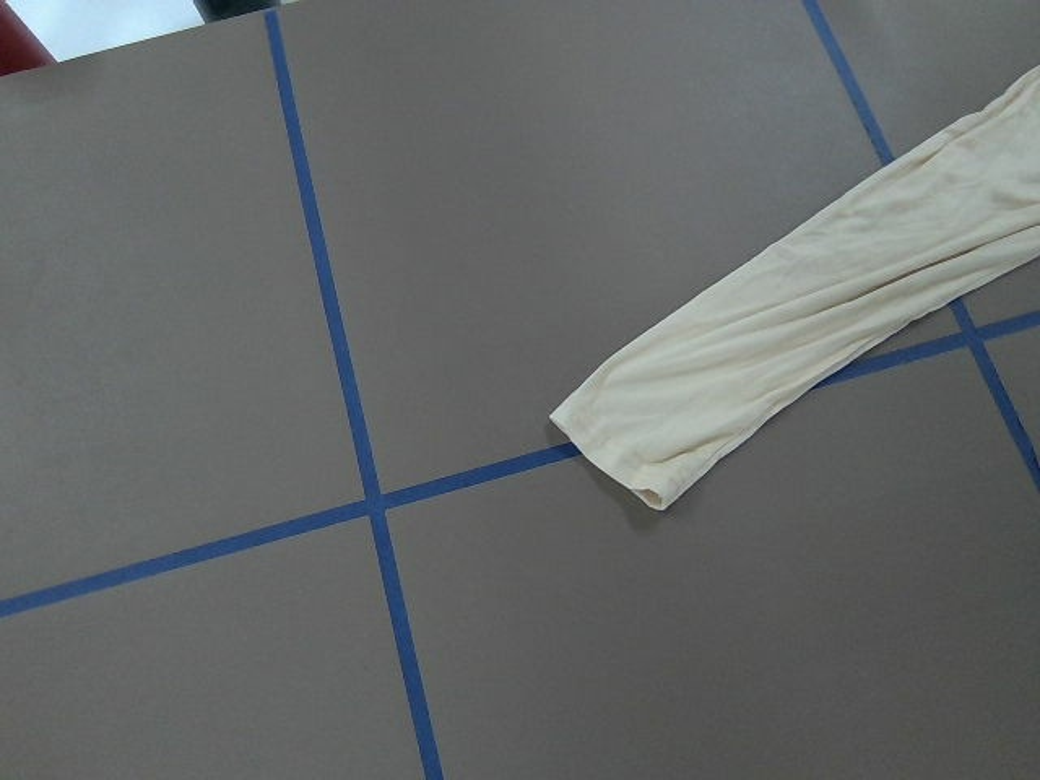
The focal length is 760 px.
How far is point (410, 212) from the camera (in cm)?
53.4
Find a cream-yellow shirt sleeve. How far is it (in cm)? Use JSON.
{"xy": [944, 220], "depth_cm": 51.6}
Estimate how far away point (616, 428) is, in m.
0.482
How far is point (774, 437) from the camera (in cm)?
48.1
